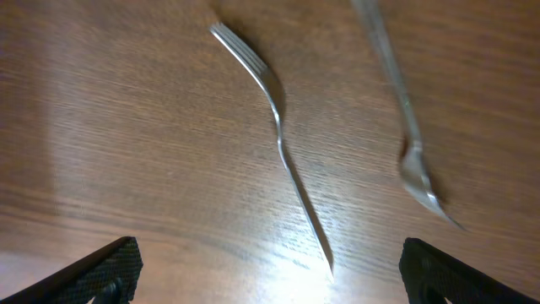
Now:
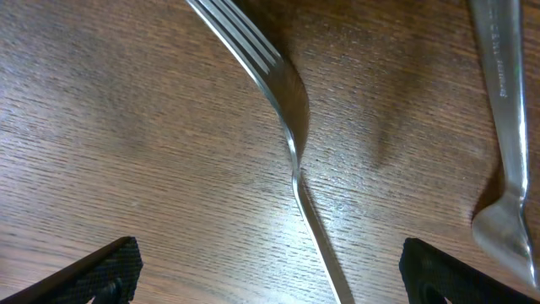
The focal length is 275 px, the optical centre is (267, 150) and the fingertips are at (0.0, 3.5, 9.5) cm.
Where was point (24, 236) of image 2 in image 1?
[85, 207]
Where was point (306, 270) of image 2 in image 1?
[293, 221]
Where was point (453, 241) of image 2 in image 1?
[390, 189]
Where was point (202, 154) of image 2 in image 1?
[219, 133]
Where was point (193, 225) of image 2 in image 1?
[211, 189]
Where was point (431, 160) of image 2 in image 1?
[364, 129]
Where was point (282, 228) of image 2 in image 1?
[273, 186]
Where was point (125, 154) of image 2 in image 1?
[166, 135]
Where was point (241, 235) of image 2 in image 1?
[245, 194]
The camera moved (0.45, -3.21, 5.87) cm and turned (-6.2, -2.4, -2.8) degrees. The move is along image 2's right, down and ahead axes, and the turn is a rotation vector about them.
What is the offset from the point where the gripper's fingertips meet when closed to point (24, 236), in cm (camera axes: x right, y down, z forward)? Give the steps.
Same point in image 1: (85, 207)
Lens distortion: small
With the camera's turn undone = (85, 207) rotated by (6.2, 2.4, 2.8) degrees = (102, 167)
Disparity in x = 102 − 24 = 78 px
Pixels from centre = 102 − 267 = -165 px
Depth = (focal length × move right − pixels from centre × move ahead) / disparity = (275 × 0.45 − (-165) × 5.87) / 78 = (123.75 − (-968.55)) / 78 = 1092.3 / 78 = 14.0 cm
Right of the camera = (x − centre x) × depth / focal length = (24 − 267) × 14.0 / 275 = -12.4 cm
Down from the camera = (y − centre y) × depth / focal length = (236 − 150) × 14.0 / 275 = 4.4 cm
Offset = (right, down, depth) − fingertips = (-12.4, 4.4, 14.0) − (0.0, 3.5, 9.5) = (-12.4, 0.9, 4.5) cm
Between the fingers? no
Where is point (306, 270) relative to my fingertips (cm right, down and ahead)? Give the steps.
Same point in image 1: (293, 221)
Lens distortion: small
With the camera's turn undone = (293, 221) rotated by (6.2, 2.4, 2.8) degrees = (301, 192)
Disparity in y = 192 − 270 = -78 px
Pixels from centre = 192 − 150 = 42 px
Depth = (focal length × move down − pixels from centre × move ahead) / disparity = (275 × (-3.21) − 42 × 5.87) / (-78) = (-882.75 − 246.54) / (-78) = -1129.29 / (-78) = 14.5 cm
Right of the camera = (x − centre x) × depth / focal length = (306 − 267) × 14.5 / 275 = 2.1 cm
Down from the camera = (y − centre y) × depth / focal length = (270 − 150) × 14.5 / 275 = 6.3 cm
Offset = (right, down, depth) − fingertips = (2.1, 6.3, 14.5) − (0.0, 3.5, 9.5) = (2.1, 2.8, 5.0) cm
Between the fingers? no
